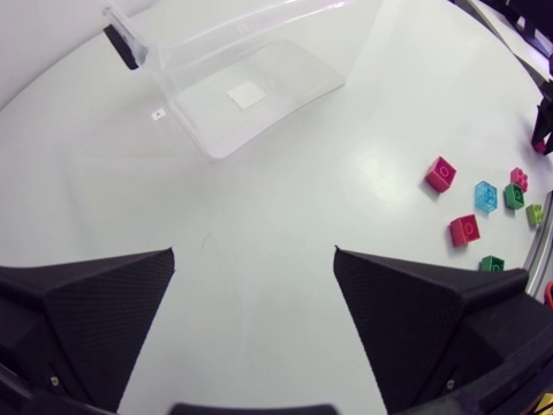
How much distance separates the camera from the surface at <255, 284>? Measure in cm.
24.8 centimetres
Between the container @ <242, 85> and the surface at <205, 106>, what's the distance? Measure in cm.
6.1 centimetres
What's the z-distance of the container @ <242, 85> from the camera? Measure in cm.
33.1 centimetres
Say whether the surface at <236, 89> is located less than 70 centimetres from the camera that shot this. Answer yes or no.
yes
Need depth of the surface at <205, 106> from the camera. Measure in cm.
31.7 centimetres
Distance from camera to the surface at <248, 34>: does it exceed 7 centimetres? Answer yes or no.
yes
